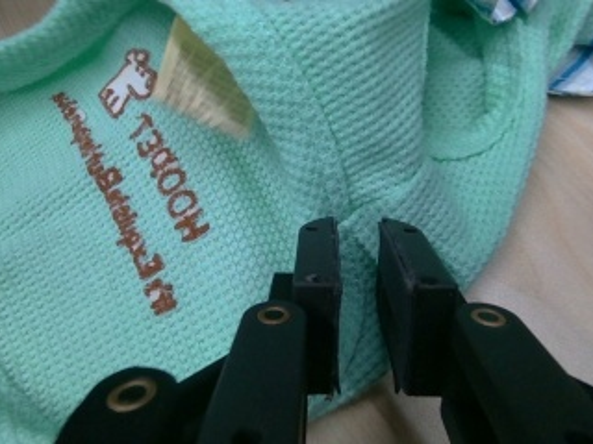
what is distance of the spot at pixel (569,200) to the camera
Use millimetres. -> approx. 117 mm
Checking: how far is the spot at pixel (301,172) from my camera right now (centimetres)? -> approx. 9.5 cm
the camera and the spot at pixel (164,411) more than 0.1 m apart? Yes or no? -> no
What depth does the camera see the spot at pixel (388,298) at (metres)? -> approx. 0.079 m
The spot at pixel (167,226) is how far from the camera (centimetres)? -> approx. 10.7 cm
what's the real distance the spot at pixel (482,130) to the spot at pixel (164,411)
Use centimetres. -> approx. 10.2 cm
